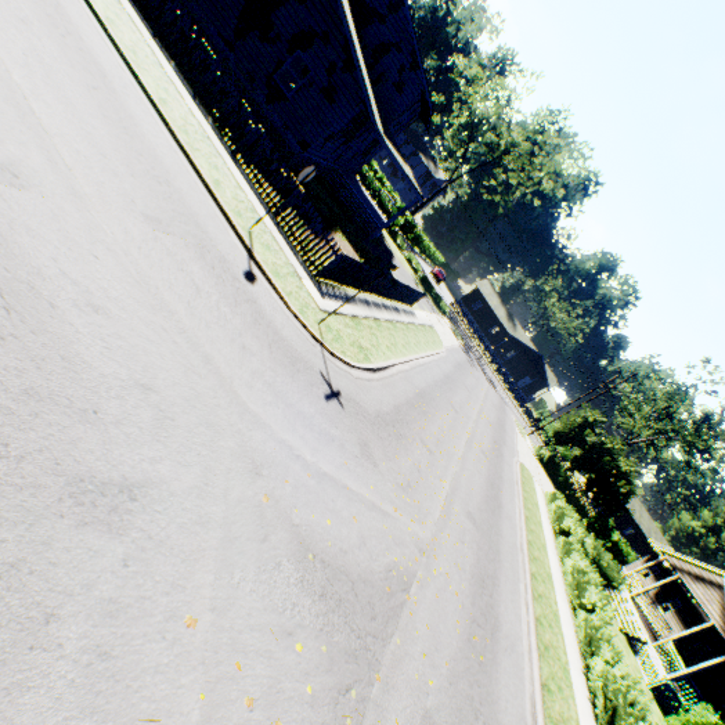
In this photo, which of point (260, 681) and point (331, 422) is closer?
point (260, 681)

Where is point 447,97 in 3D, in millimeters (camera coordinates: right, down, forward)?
(15372, -46828, 81917)

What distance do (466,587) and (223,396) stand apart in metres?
7.47

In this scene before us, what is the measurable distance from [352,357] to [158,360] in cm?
711

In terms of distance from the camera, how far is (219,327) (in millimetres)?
8025

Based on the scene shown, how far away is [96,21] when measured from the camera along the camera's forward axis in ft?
39.9

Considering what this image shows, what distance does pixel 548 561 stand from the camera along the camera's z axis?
1877cm

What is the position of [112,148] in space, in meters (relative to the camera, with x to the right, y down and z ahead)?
(-4.65, -3.96, 8.79)

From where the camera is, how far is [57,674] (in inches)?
126

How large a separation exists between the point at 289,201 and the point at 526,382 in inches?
2586

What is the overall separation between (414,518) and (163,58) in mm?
15826

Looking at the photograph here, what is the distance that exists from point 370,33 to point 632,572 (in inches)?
1567

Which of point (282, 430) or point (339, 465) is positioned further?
point (339, 465)

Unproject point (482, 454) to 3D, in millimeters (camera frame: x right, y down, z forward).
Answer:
(5772, 4467, 20756)

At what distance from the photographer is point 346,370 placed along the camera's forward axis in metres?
12.1

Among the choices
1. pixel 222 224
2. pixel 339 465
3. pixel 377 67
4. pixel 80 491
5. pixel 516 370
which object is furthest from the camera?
pixel 516 370

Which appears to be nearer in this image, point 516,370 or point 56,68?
point 56,68

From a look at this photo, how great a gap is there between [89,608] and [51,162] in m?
6.44

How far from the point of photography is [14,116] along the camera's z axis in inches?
273

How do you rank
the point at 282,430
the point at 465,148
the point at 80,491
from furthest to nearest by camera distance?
the point at 465,148 → the point at 282,430 → the point at 80,491

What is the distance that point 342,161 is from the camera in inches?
1201

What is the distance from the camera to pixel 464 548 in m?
11.5

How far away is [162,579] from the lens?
4.29m
